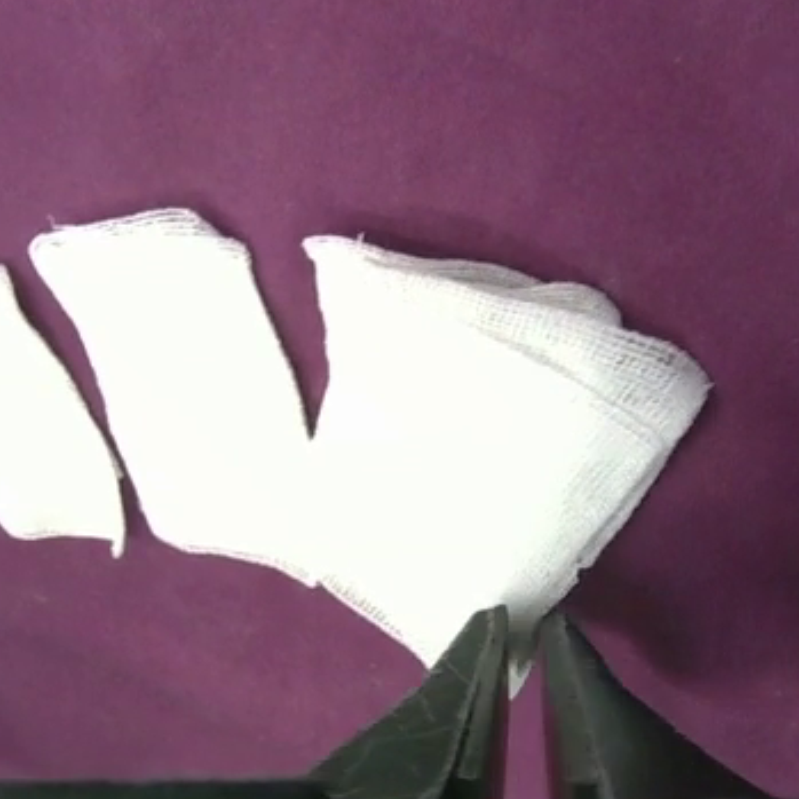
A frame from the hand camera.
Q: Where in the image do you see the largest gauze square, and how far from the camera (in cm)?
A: [468, 447], 14 cm
